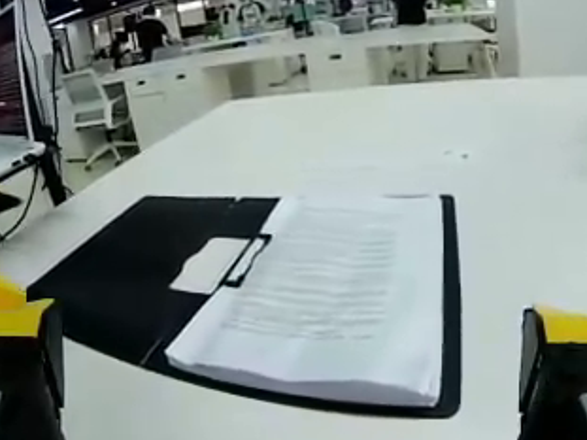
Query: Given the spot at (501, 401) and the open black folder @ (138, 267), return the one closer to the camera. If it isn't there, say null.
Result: spot at (501, 401)
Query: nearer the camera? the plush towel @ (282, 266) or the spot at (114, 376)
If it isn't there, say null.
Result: null
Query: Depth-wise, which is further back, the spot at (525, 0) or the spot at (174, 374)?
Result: spot at (525, 0)
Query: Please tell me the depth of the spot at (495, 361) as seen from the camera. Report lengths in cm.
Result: 26.1
